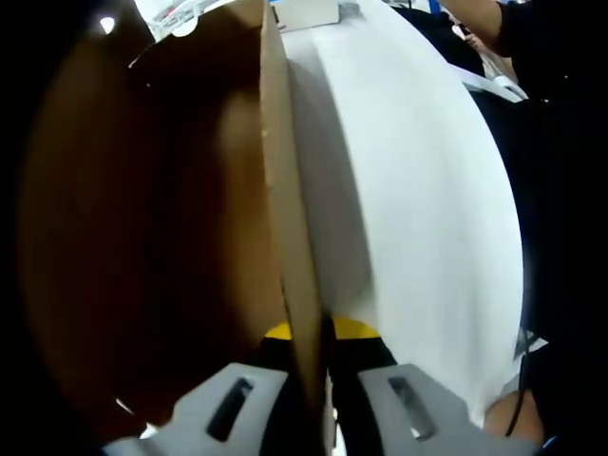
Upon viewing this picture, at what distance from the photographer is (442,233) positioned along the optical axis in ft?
0.401

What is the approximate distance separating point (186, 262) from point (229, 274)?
0.045m

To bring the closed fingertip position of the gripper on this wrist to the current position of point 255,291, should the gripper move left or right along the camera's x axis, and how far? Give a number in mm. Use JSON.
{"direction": "left", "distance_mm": 41}

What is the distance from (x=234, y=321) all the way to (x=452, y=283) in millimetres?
166

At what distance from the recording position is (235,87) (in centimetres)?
14.9

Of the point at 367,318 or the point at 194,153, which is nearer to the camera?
the point at 367,318

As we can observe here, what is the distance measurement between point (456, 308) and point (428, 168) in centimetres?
10.7

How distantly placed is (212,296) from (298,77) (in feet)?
0.680

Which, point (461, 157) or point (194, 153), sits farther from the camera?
point (194, 153)

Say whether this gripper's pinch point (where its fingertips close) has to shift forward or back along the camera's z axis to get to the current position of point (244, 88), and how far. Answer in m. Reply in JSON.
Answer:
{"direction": "forward", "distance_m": 0.023}

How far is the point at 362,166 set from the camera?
0.133 metres

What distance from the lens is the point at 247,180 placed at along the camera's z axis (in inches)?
5.48

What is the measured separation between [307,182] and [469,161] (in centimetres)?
13.6

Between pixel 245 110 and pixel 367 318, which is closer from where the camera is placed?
pixel 367 318

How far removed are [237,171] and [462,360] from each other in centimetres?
24.2

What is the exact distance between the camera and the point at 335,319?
0.101 m

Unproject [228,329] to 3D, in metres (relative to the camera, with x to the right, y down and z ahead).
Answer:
(-0.070, 0.078, 0.133)

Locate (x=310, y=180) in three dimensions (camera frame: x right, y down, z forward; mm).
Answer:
(-5, -34, 136)

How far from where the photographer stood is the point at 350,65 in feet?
0.472

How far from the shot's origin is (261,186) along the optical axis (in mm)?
137

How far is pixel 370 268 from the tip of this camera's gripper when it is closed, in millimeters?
45

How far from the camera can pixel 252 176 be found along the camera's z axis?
0.139 meters

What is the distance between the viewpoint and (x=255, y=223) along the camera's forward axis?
0.136m

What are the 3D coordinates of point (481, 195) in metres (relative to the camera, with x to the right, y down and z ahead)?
(0.133, -0.028, 0.120)

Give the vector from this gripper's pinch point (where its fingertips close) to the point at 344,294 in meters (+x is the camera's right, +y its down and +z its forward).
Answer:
(0.020, -0.009, 0.002)
